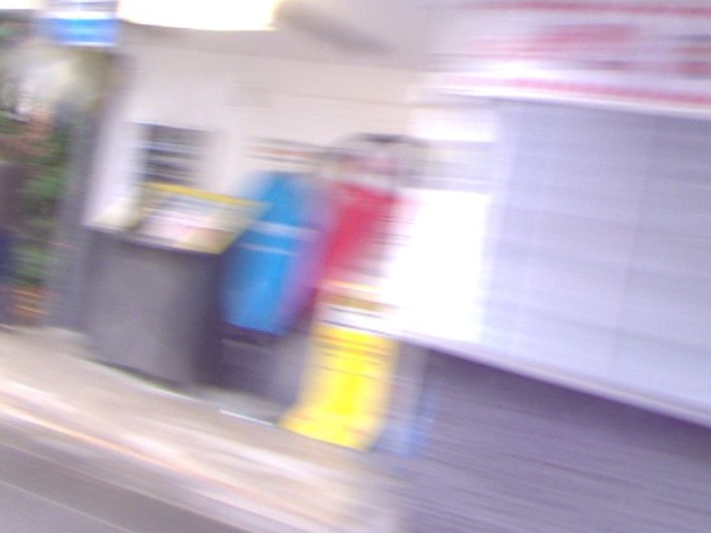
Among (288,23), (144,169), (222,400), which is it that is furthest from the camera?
(144,169)

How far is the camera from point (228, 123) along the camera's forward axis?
941 cm

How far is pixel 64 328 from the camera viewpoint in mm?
10547

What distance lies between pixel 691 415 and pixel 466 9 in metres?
2.34

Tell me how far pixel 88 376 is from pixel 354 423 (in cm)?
215

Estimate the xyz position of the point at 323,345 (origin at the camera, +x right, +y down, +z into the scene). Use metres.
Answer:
(-0.23, 0.60, 8.26)

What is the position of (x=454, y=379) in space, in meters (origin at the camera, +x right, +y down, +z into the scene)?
(0.49, 0.54, 5.06)

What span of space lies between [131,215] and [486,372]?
5.04 metres

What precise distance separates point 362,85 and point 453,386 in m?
3.81

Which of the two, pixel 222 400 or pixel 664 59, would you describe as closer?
pixel 664 59

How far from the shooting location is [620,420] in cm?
442

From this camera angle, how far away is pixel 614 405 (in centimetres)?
444

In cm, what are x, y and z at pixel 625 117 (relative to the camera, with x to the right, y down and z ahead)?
(124, -66, 461)

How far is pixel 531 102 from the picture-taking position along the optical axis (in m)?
4.97

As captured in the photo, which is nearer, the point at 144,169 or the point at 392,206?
the point at 392,206

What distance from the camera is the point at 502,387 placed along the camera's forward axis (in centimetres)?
485

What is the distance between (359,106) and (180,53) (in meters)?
2.43

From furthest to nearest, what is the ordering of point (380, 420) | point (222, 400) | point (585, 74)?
point (222, 400), point (380, 420), point (585, 74)

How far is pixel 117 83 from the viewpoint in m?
10.5

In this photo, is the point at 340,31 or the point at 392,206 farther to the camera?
the point at 392,206

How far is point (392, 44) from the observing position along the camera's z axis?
7193mm

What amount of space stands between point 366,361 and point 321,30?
229 centimetres

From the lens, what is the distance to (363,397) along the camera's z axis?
24.9ft
